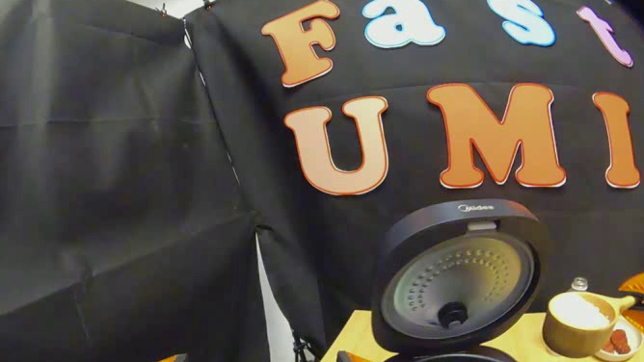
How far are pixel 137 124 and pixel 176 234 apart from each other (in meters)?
0.359

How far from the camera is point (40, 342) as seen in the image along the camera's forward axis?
29.2 centimetres

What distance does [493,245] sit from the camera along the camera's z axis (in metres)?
0.294

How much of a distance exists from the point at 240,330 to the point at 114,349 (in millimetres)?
583

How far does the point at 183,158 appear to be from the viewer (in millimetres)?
847

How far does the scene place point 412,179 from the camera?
0.821 meters

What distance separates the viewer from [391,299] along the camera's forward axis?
339 millimetres

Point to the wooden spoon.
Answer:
(577,319)

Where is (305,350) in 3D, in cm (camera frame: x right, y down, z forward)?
(-4.2, 81.6, 113.3)

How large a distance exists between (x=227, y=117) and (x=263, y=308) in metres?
0.849

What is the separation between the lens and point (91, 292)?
43.5 centimetres

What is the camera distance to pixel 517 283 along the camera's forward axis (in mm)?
312

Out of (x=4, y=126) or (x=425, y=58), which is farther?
(x=425, y=58)

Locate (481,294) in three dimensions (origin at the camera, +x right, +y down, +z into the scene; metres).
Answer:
(0.211, 0.147, 0.332)

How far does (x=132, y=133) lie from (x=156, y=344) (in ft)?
2.022

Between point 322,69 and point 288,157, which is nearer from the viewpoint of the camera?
point 322,69

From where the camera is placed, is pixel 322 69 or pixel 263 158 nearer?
pixel 322 69

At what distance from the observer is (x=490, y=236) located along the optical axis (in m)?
0.281
